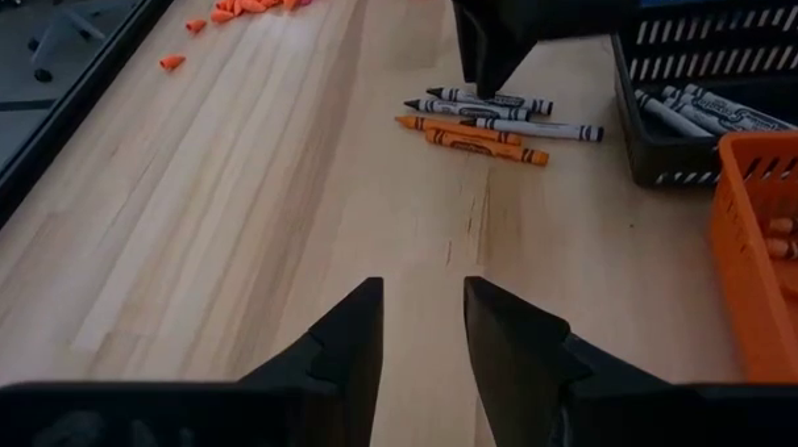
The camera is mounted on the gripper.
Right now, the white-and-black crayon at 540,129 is 21 cm from the gripper tips.
